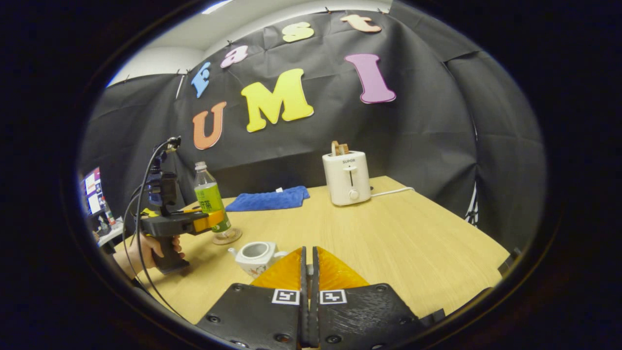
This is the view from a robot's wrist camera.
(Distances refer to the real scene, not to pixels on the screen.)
Straight-line distance, the spot at 356,284 to the spot at 301,92: 79.0 cm.
The estimated depth of the spot at 220,113 from the camera is 80.0 cm.
The distance from the spot at 374,201 to the spot at 387,136 is 35.3 cm.
The spot at 356,284 has a depth from the camera of 7.4 cm.
From the lens, the spot at 301,92 is about 66.7 cm away.
The distance separating the spot at 220,113 and the spot at 328,292 is roughly 104.9 cm.
Comparing the spot at 387,136 and the spot at 376,280, the more distant object is the spot at 387,136.
